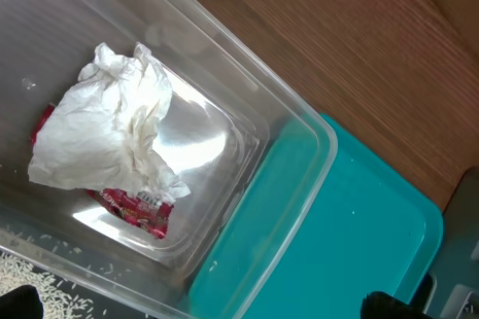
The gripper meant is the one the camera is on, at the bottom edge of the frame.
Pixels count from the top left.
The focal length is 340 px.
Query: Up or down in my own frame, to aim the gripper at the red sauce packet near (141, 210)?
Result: Move the gripper down.
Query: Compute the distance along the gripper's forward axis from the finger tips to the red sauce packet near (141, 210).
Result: 0.167 m in the pointing direction.
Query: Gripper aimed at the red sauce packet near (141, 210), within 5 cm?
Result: no
